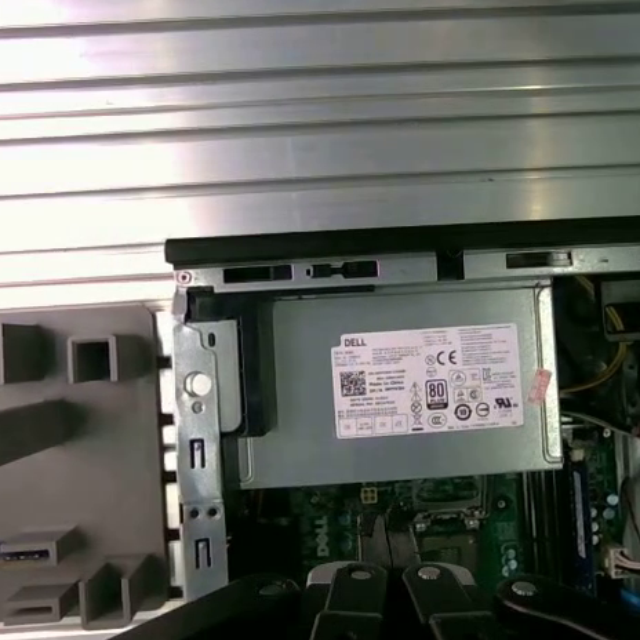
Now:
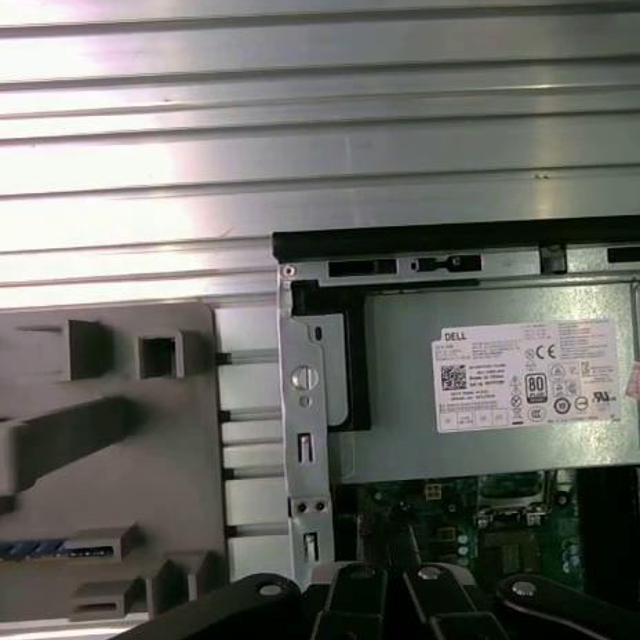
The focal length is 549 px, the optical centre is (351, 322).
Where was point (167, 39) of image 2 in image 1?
[109, 42]
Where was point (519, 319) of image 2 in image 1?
[419, 325]
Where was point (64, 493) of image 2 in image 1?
[4, 496]
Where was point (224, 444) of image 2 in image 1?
[165, 447]
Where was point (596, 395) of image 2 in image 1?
[498, 401]
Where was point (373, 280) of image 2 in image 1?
[267, 286]
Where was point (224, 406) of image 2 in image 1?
[165, 409]
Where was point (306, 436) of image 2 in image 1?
[199, 442]
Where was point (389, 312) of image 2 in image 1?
[289, 318]
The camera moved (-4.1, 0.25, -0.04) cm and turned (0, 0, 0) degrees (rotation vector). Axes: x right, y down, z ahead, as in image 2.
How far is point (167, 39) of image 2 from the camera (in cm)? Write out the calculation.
Same point in image 1: (109, 42)
Lens distortion: small
With the camera's turn undone = (109, 42) rotated by (0, 0, 0) degrees = (109, 42)
Parallax in x = 109 - 167 = -58 px
Pixels from centre = 109 - 351 = -242 px
Depth = (focal length * move right - pixels from centre * move ahead) / parallax = (549 * (-4.1) - (-242) * (-0.04)) / (-58) = (-2250.9 - 9.68) / (-58) = -2260.58 / (-58) = 39.0 cm
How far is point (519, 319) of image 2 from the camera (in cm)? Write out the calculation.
Same point in image 1: (419, 325)
Lens distortion: small
With the camera's turn undone = (419, 325) rotated by (0, 0, 0) degrees = (419, 325)
Parallax in x = 419 - 519 = -100 px
Pixels from centre = 419 - 351 = 68 px
Depth = (focal length * move right - pixels from centre * move ahead) / parallax = (549 * (-4.1) - 68 * (-0.04)) / (-100) = (-2250.9 - (-2.72)) / (-100) = -2248.18 / (-100) = 22.5 cm
